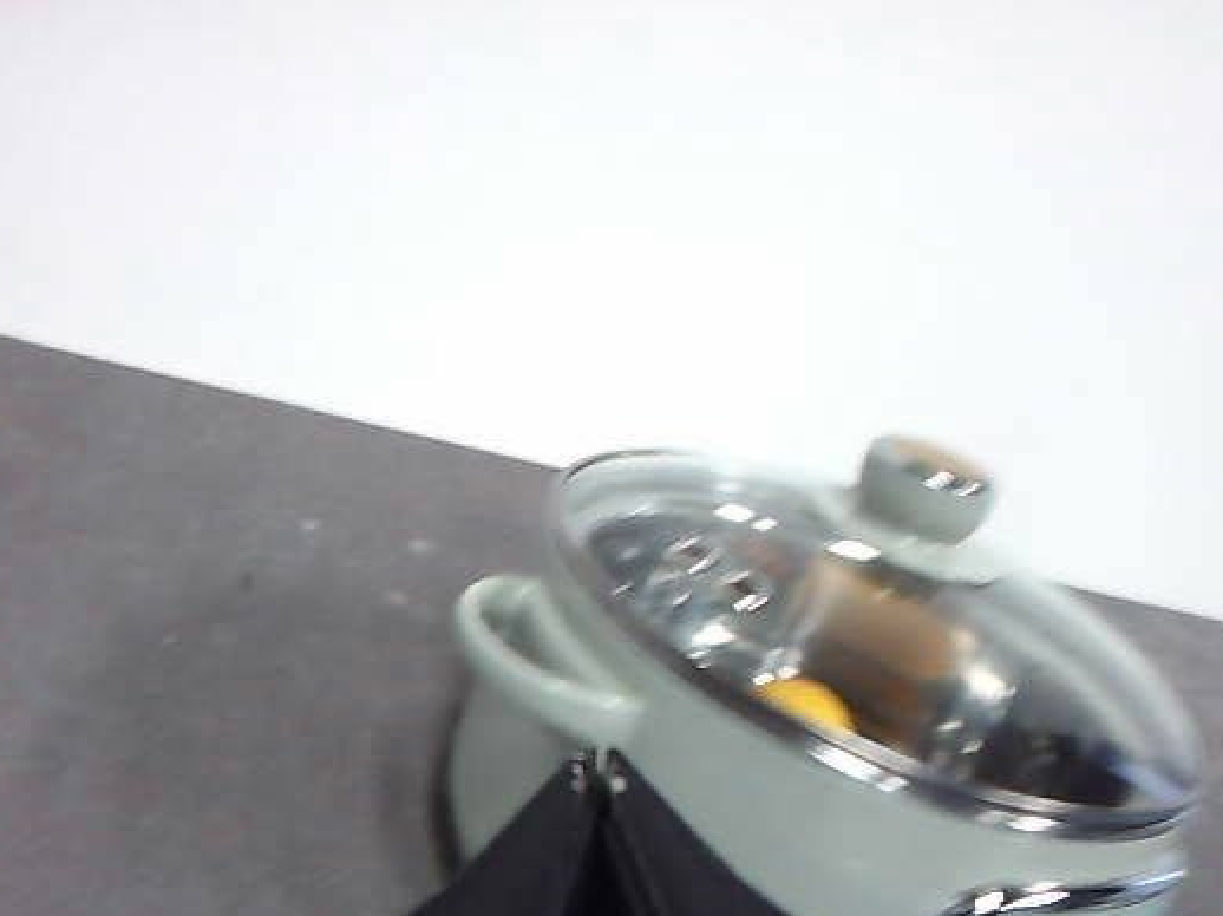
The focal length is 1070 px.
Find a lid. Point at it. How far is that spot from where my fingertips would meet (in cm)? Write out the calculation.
Where the fingertips would meet: pixel (595, 784), depth ≈ 13.3 cm
Lid: pixel (985, 709), depth ≈ 44.3 cm
Forward = object depth − fingertip depth = 44.3 − 13.3 = 31.0 cm
Right of the fingertips ≈ 16.1 cm
Down from the fingertips ≈ 3.2 cm
Distance = √(forward² + right² + down²) = √(31.0² + 16.1² + 3.2²) = 35.1 cm
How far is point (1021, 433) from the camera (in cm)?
91.8
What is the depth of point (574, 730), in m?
0.298
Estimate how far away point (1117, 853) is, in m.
0.294
